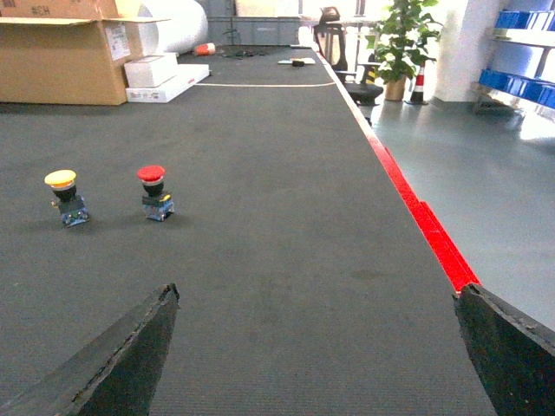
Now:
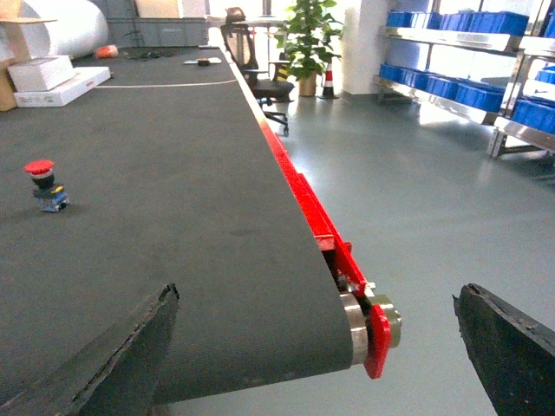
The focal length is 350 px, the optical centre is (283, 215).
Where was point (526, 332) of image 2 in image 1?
on the gripper
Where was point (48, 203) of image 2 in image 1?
[155, 211]
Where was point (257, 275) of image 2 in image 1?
[391, 338]
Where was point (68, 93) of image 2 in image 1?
[171, 90]
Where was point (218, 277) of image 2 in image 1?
[342, 333]
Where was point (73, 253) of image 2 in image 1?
[179, 275]
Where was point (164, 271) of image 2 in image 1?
[278, 315]
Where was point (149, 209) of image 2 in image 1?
[256, 229]
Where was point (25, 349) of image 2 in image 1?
hidden
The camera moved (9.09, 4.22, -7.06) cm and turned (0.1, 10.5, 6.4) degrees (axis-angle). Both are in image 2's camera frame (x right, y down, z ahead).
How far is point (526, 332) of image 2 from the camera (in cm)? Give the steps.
Same point in image 1: it moves with the camera, so can't triangulate
Estimated depth ≈ 7.8 cm
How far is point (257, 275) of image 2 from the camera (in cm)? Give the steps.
Same point in image 1: (391, 338)
Lens distortion: small
With the camera's turn undone = (391, 338) rotated by (-0.1, -10.5, -6.4) degrees = (336, 325)
Shift in x = 336 - 257 = 79 px
Pixels from centre = 336 - 283 = 53 px
Depth = (focal length × move right - pixels from centre × move ahead) / shift = (350 × 9.09 - 53 × (-7.06)) / 79 = (3181.5 - (-374.18)) / 79 = 3555.68 / 79 = 45.0 cm
